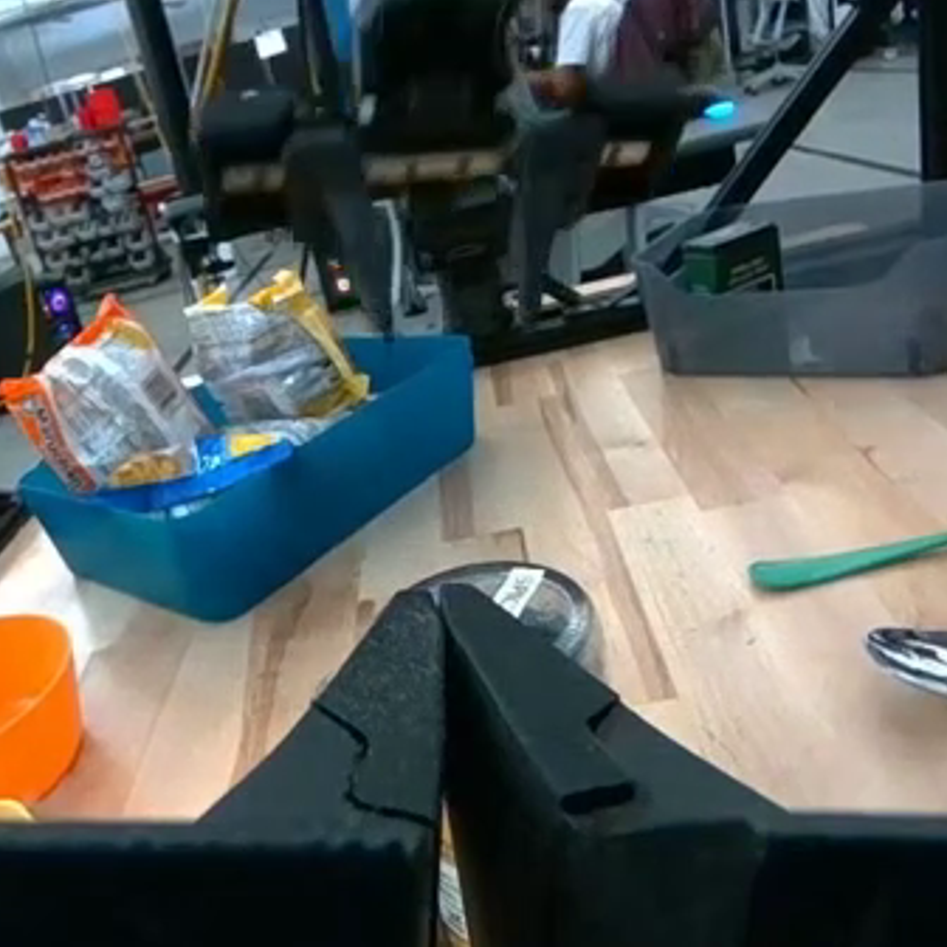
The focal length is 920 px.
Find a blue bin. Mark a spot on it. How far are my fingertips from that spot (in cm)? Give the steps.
Where the fingertips would meet: at (430, 625), depth ≈ 11.0 cm
Blue bin: at (209, 559), depth ≈ 46.5 cm
Ahead = object depth - fingertip depth = 46.5 - 11.0 = 35.5 cm
Right of the fingertips ≈ -7.9 cm
Down from the fingertips ≈ 2.9 cm
Distance = sqrt(ahead^2 + right^2 + down^2) = sqrt(35.5^2 + (-7.9)^2 + 2.9^2) = 36.5 cm
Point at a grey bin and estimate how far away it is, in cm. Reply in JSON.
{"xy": [875, 314], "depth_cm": 52.2}
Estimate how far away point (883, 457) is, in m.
0.46
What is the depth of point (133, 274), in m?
4.90
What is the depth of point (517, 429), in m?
0.61
